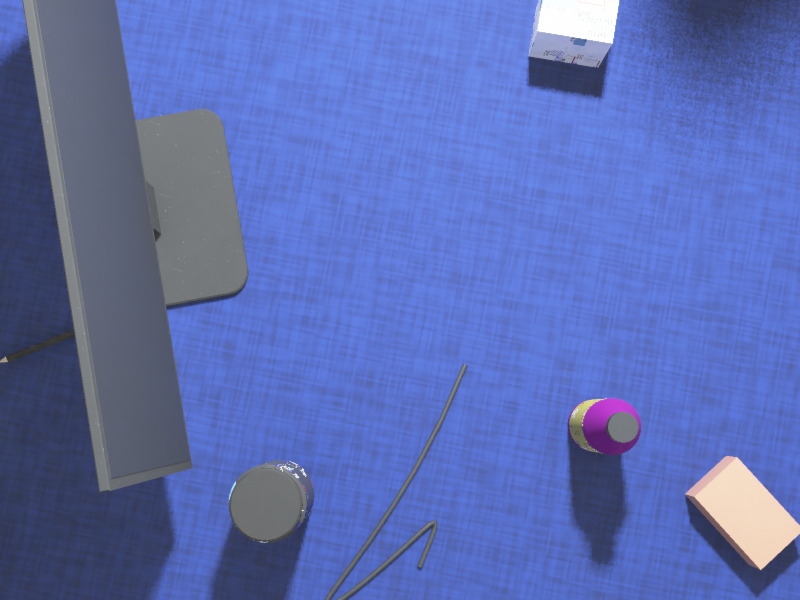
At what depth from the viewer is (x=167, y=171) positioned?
4.539ft

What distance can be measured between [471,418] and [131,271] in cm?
44.8

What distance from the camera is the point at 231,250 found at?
4.512ft

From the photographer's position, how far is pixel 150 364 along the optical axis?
1.123 metres

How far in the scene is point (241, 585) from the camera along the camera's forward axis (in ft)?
4.428

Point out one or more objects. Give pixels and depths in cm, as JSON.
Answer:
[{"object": "block", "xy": [744, 512], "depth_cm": 131.6}, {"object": "pencil", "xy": [38, 346], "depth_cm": 136.6}]

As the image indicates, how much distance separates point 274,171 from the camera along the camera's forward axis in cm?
139.4

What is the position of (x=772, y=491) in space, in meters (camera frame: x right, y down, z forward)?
(0.423, 0.218, 1.362)

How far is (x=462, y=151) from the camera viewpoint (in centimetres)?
139.7

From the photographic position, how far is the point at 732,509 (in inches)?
51.83

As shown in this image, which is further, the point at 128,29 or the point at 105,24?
the point at 128,29

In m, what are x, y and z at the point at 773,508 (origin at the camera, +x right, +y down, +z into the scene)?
(0.410, 0.229, 1.317)

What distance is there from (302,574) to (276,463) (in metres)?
0.161

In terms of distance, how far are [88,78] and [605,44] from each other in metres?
0.568

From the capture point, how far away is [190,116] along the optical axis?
4.559 ft

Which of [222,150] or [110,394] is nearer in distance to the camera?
[110,394]

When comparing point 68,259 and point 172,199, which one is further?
point 172,199

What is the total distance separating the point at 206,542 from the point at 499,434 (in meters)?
0.353
